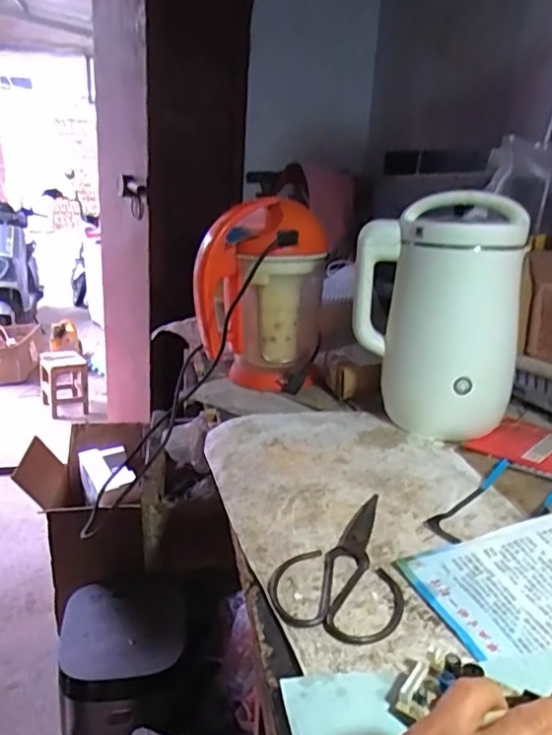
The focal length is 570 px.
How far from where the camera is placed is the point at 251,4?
198.3 cm

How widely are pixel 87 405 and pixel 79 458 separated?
1215mm

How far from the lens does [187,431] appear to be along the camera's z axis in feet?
2.65

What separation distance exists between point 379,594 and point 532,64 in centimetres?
110.8

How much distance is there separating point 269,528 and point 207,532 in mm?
233

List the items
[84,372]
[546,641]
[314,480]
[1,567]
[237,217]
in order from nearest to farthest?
[546,641] → [314,480] → [237,217] → [1,567] → [84,372]

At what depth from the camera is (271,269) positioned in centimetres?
84.1

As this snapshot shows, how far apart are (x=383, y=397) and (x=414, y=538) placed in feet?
0.99

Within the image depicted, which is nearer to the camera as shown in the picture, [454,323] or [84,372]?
[454,323]

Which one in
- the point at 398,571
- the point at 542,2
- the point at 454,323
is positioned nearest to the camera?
the point at 398,571

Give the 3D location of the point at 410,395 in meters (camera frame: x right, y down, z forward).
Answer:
(0.176, 0.037, 0.741)

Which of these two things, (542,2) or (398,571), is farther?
(542,2)

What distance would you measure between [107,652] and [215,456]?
0.67 metres

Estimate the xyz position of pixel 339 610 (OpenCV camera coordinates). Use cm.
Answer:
(4.9, 18.6, 43.4)

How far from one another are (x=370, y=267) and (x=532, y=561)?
15.82 inches

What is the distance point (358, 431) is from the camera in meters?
0.75

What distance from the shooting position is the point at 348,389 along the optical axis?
0.85 metres

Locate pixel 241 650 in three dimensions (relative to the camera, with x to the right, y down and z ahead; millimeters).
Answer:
(-71, 572, 1144)

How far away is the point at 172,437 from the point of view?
2.669 feet

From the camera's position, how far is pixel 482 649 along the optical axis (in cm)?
40.4

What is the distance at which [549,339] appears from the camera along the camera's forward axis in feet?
2.75

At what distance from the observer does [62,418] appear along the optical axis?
101.71 inches

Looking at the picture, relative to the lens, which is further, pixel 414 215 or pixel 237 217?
pixel 237 217
